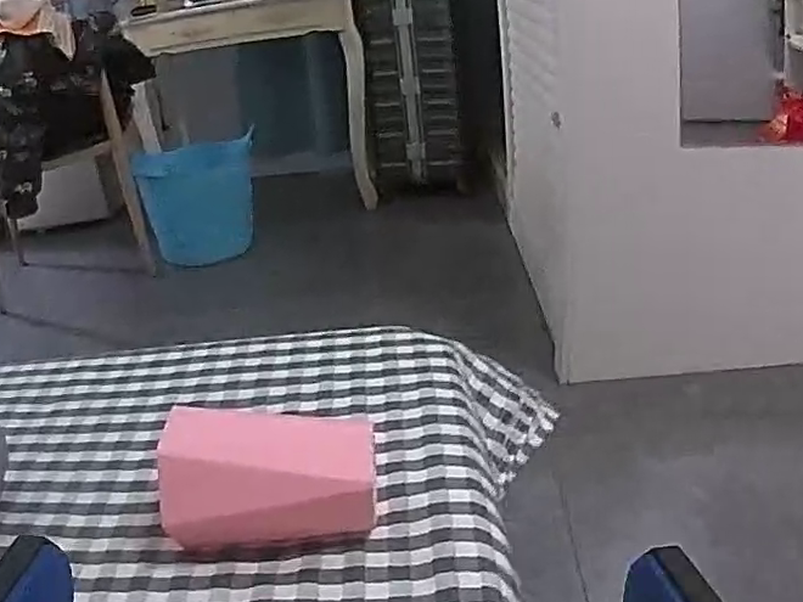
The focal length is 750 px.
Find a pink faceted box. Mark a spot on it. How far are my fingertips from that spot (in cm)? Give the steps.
Where the fingertips would meet: pixel (355, 544), depth ≈ 12.9 cm
Pink faceted box: pixel (232, 476), depth ≈ 32.7 cm
Ahead = object depth − fingertip depth = 32.7 − 12.9 = 19.8 cm
Right of the fingertips ≈ -5.3 cm
Down from the fingertips ≈ 2.5 cm
Total distance = √(ahead² + right² + down²) = √(19.8² + (-5.3)² + 2.5²) = 20.6 cm
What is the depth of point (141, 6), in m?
2.14
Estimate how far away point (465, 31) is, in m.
2.25
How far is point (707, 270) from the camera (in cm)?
122.8
